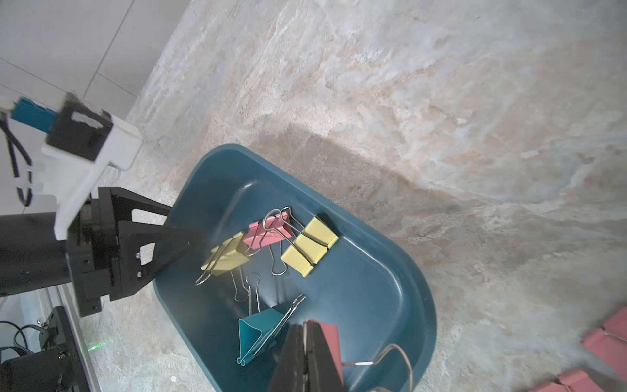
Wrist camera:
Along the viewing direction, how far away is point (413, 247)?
19.1 cm.
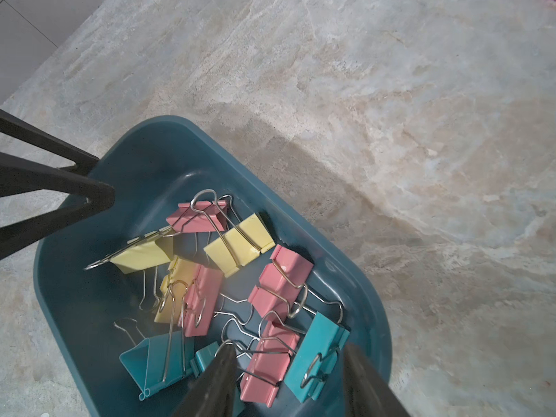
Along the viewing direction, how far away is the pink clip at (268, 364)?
16.5 cm.
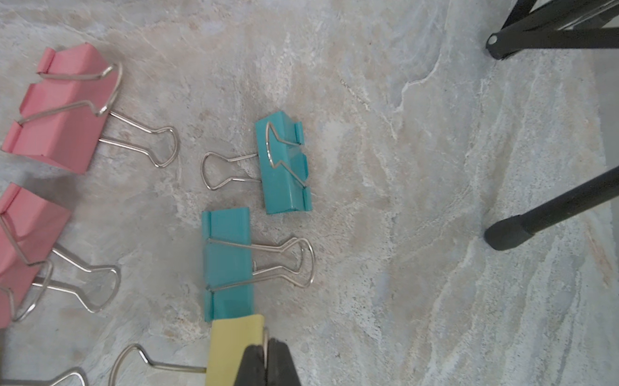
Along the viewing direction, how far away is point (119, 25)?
15.3 cm.
